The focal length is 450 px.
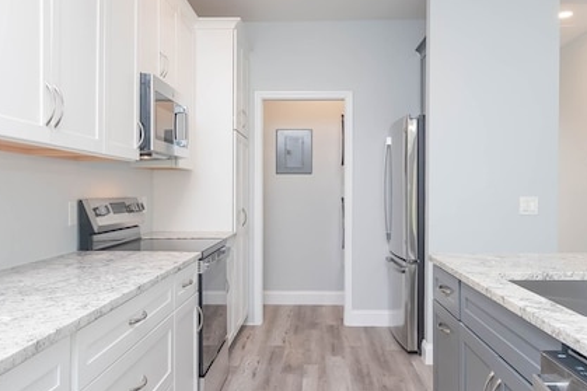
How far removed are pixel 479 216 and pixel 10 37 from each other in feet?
9.53

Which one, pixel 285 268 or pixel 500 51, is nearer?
pixel 500 51

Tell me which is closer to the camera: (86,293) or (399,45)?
(86,293)

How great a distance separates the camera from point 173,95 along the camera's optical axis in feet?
8.56

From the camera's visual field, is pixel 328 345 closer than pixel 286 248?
Yes

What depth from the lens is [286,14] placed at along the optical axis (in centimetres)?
392

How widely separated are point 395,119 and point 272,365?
2.33 metres

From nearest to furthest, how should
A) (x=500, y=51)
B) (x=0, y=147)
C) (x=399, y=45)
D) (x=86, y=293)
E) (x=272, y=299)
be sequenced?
1. (x=86, y=293)
2. (x=0, y=147)
3. (x=500, y=51)
4. (x=399, y=45)
5. (x=272, y=299)

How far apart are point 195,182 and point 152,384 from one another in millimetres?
1861

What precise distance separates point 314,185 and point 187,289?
2970 millimetres

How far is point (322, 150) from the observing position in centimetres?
496

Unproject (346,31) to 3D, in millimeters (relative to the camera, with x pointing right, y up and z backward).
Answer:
(488, 1505, -4093)

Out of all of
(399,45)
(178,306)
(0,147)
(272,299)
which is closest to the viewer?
(0,147)

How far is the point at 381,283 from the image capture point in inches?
162

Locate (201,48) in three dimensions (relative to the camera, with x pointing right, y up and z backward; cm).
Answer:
(-69, 110, -334)

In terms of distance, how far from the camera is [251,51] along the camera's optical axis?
4.11 metres

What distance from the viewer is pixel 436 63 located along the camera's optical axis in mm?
3169

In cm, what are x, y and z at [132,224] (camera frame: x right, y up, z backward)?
(-102, -18, -288)

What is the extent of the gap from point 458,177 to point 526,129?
1.89 feet

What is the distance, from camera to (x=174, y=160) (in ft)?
9.48

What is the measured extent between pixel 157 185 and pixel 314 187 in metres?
2.00

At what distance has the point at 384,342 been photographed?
3.71 metres

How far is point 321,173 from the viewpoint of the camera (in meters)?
4.95
